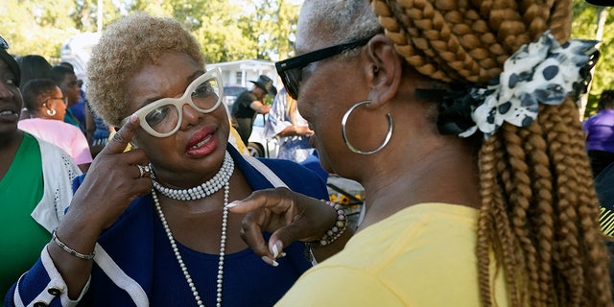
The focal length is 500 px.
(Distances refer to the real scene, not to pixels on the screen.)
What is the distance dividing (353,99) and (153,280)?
126cm

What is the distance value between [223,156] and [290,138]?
432 centimetres

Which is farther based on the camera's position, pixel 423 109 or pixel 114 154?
pixel 114 154

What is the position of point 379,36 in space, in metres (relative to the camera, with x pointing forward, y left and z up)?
(1.12, -0.16, 0.26)

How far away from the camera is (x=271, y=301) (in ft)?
6.75

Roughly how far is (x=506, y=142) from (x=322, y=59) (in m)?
0.47

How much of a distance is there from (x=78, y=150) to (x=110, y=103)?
215cm

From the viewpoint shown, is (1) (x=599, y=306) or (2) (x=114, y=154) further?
(2) (x=114, y=154)

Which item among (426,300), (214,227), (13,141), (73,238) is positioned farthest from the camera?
(13,141)

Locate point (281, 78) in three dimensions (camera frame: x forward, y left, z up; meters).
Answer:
(1.44, 0.07, 0.22)

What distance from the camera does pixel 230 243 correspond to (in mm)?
2168

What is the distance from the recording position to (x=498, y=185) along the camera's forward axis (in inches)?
41.5

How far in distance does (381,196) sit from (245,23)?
106ft

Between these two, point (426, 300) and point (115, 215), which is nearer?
point (426, 300)

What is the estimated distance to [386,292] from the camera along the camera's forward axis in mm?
906

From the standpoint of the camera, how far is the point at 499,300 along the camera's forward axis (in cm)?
97

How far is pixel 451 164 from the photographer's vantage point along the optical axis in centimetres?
111

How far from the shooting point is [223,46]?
33438mm

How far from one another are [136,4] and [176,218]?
36954 millimetres

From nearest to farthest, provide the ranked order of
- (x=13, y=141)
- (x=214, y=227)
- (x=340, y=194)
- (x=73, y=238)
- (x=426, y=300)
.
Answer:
(x=426, y=300) → (x=73, y=238) → (x=214, y=227) → (x=13, y=141) → (x=340, y=194)

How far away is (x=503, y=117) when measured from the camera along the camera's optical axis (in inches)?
40.3

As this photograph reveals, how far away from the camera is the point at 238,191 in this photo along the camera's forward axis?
231cm

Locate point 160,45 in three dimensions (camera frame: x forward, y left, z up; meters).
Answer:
(2.12, 0.62, 0.46)
